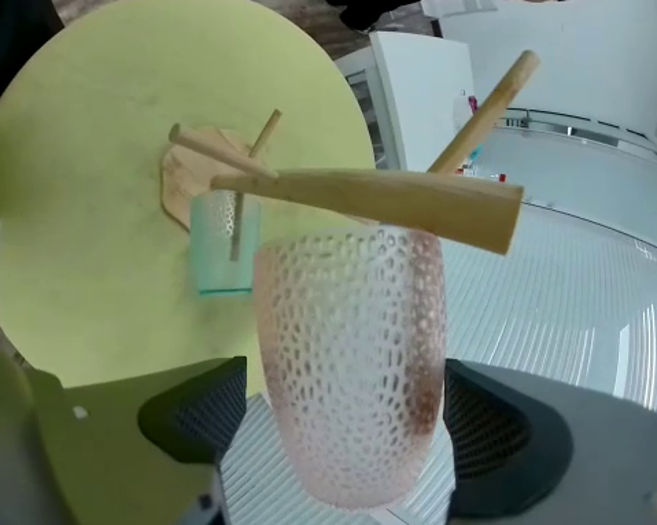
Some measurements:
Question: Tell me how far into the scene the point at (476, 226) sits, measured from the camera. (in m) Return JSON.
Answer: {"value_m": 0.049}

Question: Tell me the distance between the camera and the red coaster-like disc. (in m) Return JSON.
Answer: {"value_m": null}

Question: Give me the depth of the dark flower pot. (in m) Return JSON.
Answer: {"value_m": null}

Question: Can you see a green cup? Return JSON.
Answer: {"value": true}

